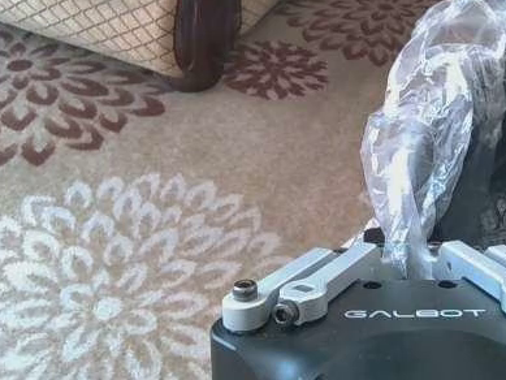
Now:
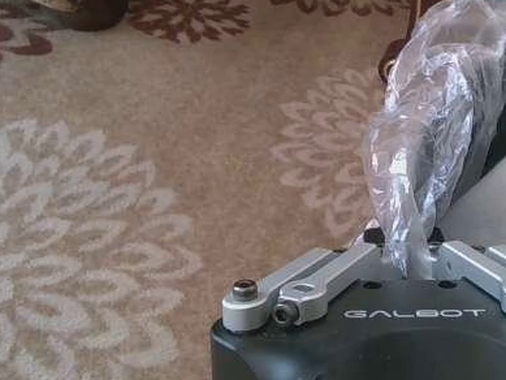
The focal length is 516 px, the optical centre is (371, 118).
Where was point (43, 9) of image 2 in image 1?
[156, 75]
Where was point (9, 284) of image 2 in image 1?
[153, 316]
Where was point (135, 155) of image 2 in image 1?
[243, 203]
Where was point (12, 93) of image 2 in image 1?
[137, 150]
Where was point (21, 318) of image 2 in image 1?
[165, 345]
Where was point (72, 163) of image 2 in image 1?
[191, 211]
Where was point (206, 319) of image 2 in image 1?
hidden
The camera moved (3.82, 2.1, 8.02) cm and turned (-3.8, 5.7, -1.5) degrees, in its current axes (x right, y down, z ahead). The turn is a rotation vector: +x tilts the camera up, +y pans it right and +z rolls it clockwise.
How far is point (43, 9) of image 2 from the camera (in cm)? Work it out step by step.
Same point in image 1: (156, 75)
Lens distortion: small
Without the rotation = (156, 75) rotated by (3.8, -5.7, 1.5) degrees = (93, 31)
Shift in x = 93 - 43 = 50 px
Pixels from centre = 93 - 371 = -278 px
Depth = (focal length * move right - pixels from centre * move ahead) / shift = (516 * 3.82 - (-278) * 8.02) / 50 = (1971.12 - (-2229.56)) / 50 = 4200.68 / 50 = 84.0 cm
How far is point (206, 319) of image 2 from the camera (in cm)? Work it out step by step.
Same point in image 1: hidden, so can't triangulate
Depth: about 52.2 cm
